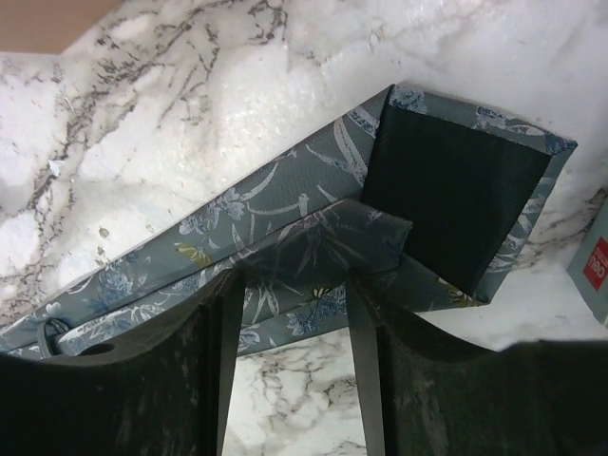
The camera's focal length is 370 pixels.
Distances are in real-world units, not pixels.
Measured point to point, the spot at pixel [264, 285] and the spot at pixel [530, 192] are ten centimetres apart.
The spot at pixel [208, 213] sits sixteen centimetres from the camera.
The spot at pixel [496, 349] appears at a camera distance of fifteen centimetres.
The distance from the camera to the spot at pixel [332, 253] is fourteen centimetres.
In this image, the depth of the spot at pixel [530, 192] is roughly eleven centimetres.
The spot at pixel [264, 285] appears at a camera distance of sixteen centimetres.
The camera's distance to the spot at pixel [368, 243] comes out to fourteen centimetres.
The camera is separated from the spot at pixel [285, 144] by fourteen centimetres.
